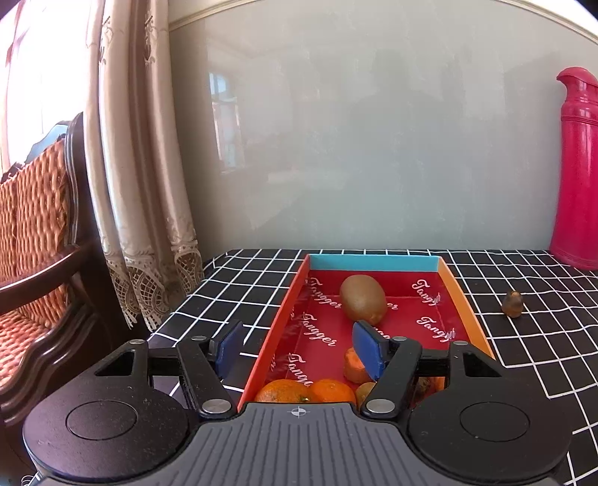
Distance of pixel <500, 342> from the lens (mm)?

235mm

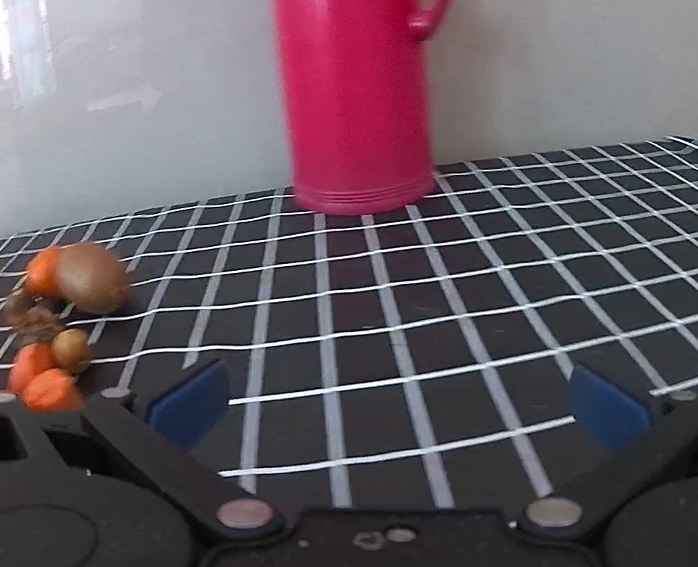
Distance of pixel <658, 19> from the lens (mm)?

481mm

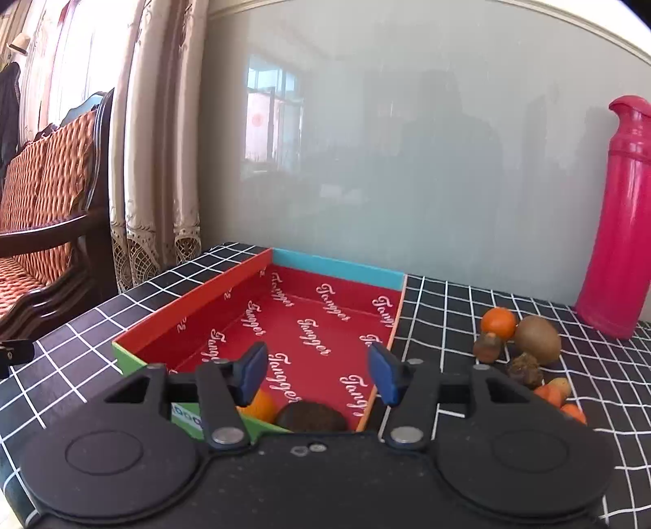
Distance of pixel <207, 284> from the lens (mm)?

266mm

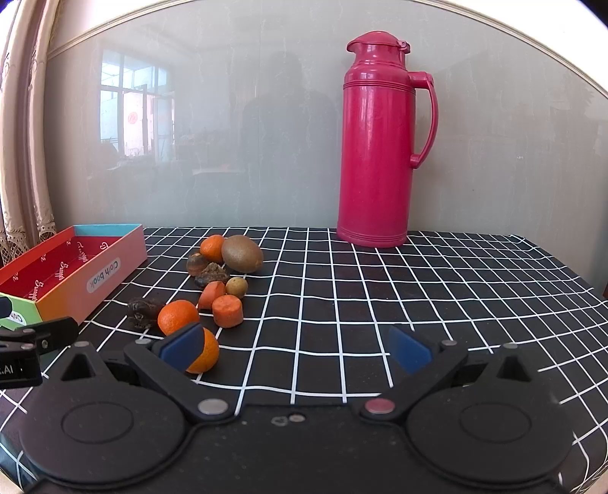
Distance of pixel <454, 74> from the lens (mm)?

440mm

